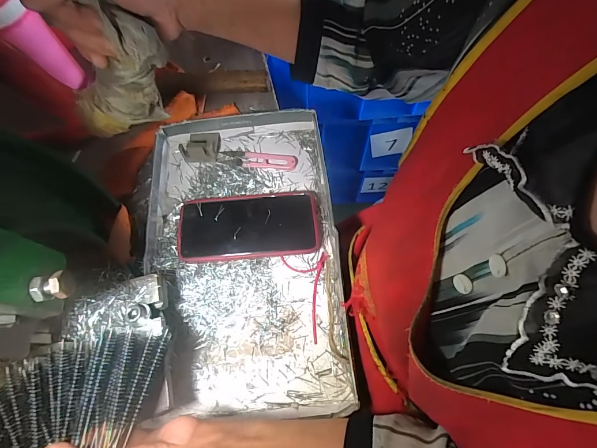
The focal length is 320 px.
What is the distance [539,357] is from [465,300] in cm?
7.1

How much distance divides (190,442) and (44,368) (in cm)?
12.8

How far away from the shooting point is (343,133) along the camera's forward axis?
76.6 centimetres

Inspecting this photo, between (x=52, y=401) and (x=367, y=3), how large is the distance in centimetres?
40.7

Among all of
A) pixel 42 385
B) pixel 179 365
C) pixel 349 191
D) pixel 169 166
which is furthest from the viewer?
pixel 349 191

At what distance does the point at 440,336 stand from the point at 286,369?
0.169 meters

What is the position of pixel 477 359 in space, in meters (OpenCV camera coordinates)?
(0.099, 0.075, 0.178)

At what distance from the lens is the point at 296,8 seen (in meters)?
0.263

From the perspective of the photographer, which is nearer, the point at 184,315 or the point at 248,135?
the point at 184,315

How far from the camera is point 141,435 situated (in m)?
0.263

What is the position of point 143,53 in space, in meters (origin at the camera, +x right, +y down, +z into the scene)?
(-0.103, -0.114, 0.213)

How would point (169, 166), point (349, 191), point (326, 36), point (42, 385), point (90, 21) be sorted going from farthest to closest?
point (349, 191), point (169, 166), point (326, 36), point (42, 385), point (90, 21)

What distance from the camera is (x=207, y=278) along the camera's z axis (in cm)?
36.0

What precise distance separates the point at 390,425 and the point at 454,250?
6.05 inches

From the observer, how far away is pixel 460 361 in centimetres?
18.9

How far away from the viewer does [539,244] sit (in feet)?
0.493

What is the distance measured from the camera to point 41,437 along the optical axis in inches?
8.71

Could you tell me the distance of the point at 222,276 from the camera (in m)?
0.362

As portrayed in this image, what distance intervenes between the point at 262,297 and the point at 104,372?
0.160m

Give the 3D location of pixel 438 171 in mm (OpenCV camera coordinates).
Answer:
(95, -36, 219)

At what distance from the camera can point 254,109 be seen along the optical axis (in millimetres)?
466

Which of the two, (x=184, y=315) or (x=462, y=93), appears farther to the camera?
(x=184, y=315)

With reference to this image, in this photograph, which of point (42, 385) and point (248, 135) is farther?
point (248, 135)
